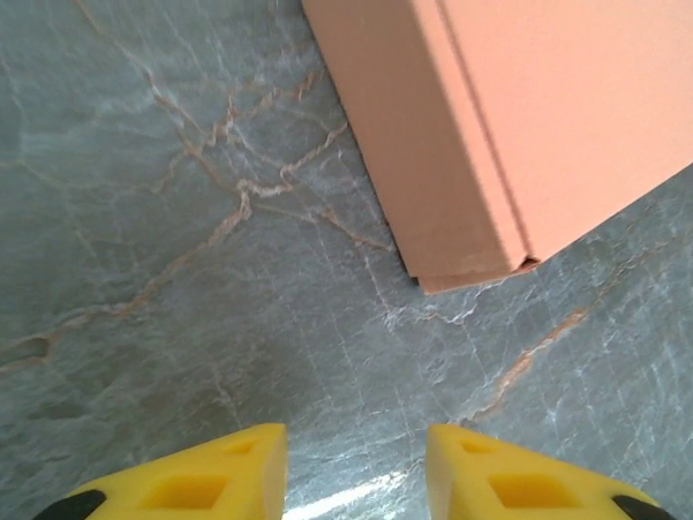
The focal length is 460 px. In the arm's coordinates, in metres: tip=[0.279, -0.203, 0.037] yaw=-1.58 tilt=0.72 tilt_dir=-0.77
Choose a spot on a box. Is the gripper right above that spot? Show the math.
Box: pixel (511, 121)
Spot straight below the gripper: (301, 416)
Error right in the picture ~ 0.030 m
Error up in the picture ~ 0.067 m
Picture right, in the arm's axes = (cos(yaw), sin(yaw)) = (cos(-1.58), sin(-1.58)) = (-0.009, -1.000)
Picture up, in the arm's axes = (-sin(yaw), cos(yaw)) = (1.000, -0.009)
Move = error right * picture right + error up * picture up = 0.030 * (-0.009, -1.000) + 0.067 * (1.000, -0.009) = (0.067, -0.031) m
Goal = tip + move = (0.279, -0.203) + (0.067, -0.031) = (0.346, -0.234) m
Distance to move = sqrt(0.067**2 + (-0.031)**2) = 0.074 m
Lined up (within 0.02 m)? 0.074 >= 0.02, so no
